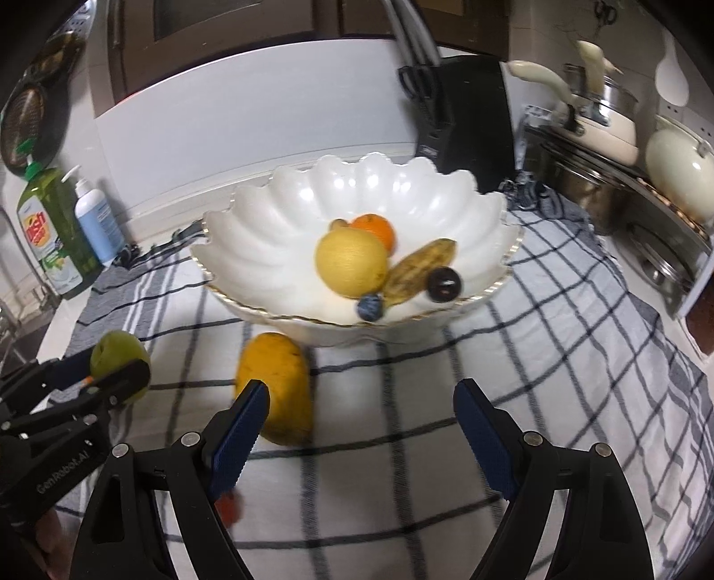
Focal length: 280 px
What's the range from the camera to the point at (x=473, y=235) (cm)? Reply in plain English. The point at (x=473, y=235) lies at roughly 25.1 centimetres from the camera.
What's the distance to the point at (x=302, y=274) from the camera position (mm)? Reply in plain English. From where the picture was taken, the point at (x=302, y=274) is about 256 millimetres away.
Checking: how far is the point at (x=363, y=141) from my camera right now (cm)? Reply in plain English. The z-distance from the camera to the point at (x=363, y=141) is 38.7 centimetres.
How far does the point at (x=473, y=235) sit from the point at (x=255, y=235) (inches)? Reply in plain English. distance from the point at (x=255, y=235) to the point at (x=473, y=235) is roughly 8.9 inches
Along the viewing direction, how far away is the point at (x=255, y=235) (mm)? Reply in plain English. Along the camera's viewing axis, the point at (x=255, y=235) is 273 millimetres out.
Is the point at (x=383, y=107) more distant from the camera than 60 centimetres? no
